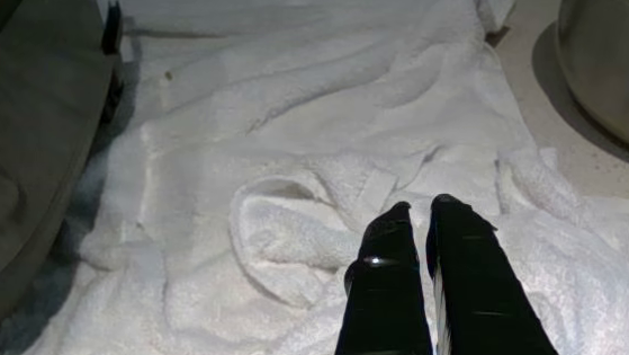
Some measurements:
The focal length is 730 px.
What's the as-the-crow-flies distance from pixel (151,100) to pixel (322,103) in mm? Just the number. 126
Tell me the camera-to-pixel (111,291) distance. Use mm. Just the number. 411
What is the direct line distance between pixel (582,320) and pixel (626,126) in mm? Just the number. 197
